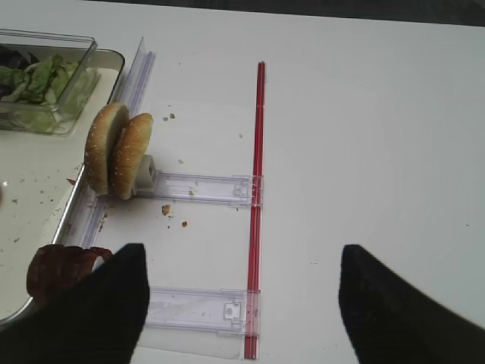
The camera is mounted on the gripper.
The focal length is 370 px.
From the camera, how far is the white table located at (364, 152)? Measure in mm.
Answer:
454 mm
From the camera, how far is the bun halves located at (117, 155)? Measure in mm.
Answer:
338 mm
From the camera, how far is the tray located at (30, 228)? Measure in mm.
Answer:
370 mm
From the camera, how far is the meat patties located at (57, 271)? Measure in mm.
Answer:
282 mm
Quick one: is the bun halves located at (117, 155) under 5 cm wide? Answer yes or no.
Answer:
yes
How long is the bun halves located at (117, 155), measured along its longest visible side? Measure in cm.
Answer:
8.1 cm
